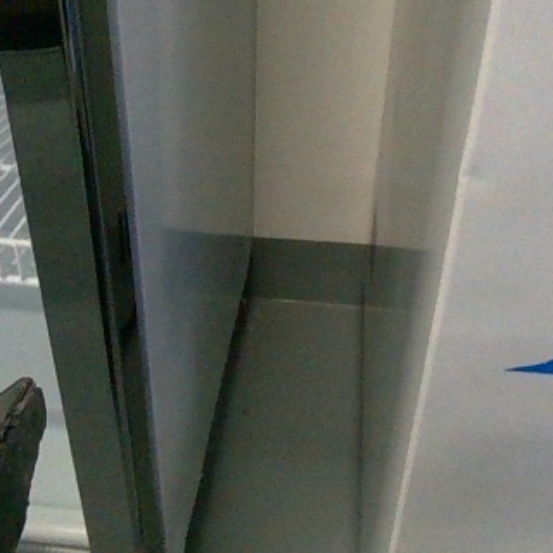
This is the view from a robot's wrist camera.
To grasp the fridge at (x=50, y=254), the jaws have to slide left.
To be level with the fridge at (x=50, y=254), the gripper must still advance 0.204 m.
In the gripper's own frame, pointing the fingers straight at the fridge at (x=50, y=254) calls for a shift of 0.104 m left and 0.088 m down.
